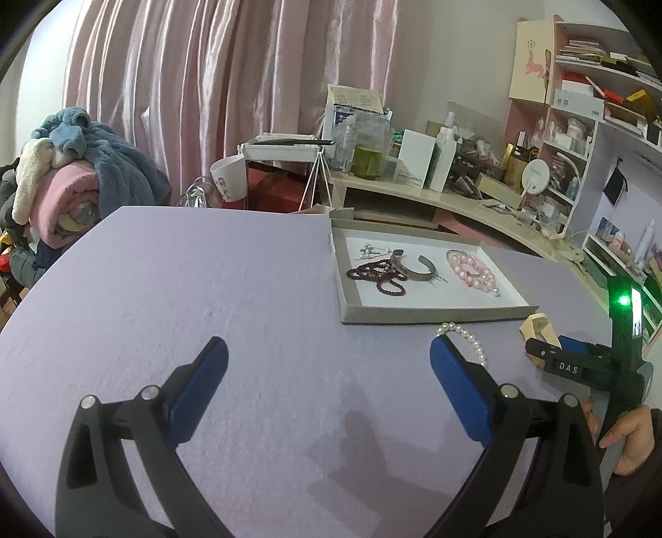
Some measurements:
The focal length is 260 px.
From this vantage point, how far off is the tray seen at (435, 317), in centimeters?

Looks like 25.6 centimeters.

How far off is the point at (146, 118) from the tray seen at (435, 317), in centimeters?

It's about 126.8 centimeters.

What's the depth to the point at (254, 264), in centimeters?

It's about 31.0 centimeters away.

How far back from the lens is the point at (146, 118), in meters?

0.748 meters.

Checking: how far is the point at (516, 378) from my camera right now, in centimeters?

The point at (516, 378) sits about 20.8 centimeters away.

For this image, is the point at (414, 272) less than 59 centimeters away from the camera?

Yes.

